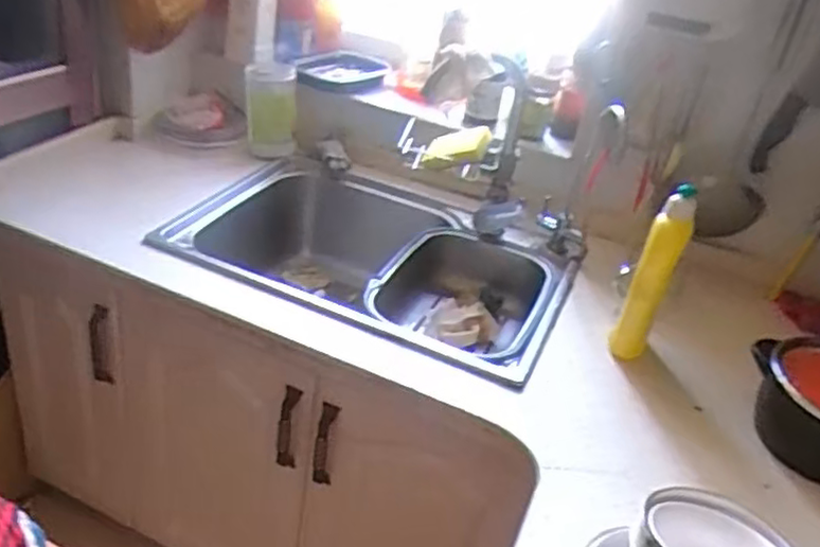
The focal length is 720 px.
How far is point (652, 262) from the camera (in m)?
0.94
